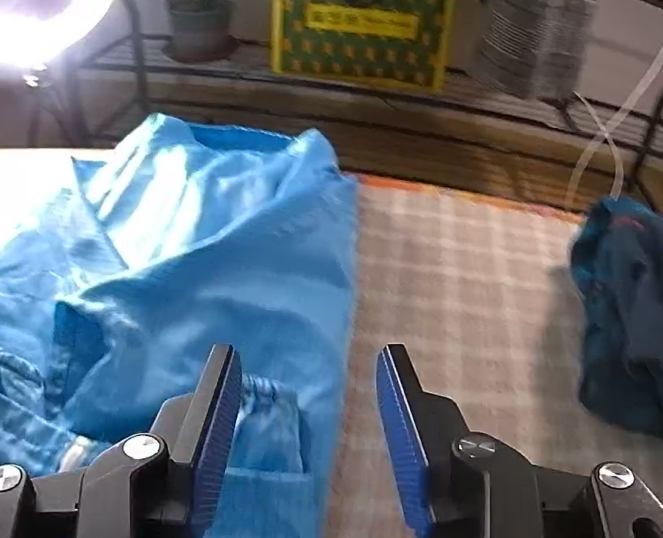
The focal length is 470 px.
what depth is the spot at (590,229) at Around 0.361 meters.
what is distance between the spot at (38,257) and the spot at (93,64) Around 0.797 meters.
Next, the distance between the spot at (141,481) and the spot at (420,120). Around 1.229 meters.
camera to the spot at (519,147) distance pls Around 1.162 meters.
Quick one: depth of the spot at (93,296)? Around 0.274 meters.
